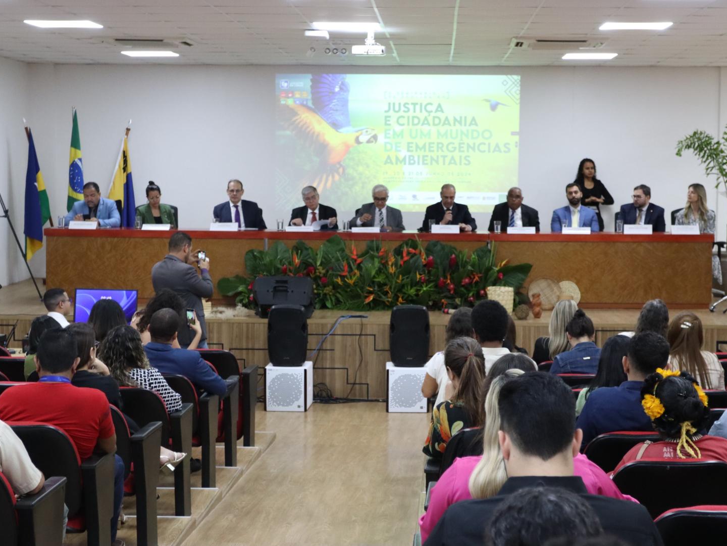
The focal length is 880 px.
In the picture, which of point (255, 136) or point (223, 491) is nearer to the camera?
point (223, 491)

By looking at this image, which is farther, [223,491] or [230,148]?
[230,148]

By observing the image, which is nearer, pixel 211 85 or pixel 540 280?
pixel 540 280

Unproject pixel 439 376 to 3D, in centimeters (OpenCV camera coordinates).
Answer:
(37, 50, 422)

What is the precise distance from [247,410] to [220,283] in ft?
8.86

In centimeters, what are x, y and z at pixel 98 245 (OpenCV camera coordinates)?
(-248, -25, 830)

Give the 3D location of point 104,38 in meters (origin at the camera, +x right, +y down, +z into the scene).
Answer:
(-2.75, -2.49, 9.42)

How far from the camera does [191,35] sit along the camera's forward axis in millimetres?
9099

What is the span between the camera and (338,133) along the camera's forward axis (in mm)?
11478

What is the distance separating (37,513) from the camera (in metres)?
2.78

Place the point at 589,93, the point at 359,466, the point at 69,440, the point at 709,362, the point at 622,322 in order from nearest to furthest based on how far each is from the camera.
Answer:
1. the point at 69,440
2. the point at 709,362
3. the point at 359,466
4. the point at 622,322
5. the point at 589,93

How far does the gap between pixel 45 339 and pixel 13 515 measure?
0.81 meters

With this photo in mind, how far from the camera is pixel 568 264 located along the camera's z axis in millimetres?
8097

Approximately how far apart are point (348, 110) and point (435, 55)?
155cm

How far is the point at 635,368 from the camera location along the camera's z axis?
3174mm

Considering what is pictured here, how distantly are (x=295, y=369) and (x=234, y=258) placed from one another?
168 cm

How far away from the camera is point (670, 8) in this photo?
7.33 metres

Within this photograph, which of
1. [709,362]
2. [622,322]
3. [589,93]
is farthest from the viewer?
[589,93]

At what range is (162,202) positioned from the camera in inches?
459

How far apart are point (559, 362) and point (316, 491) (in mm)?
1565

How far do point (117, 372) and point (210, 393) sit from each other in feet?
2.47

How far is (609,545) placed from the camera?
3.23 ft

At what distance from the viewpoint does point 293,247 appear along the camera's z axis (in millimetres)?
8038
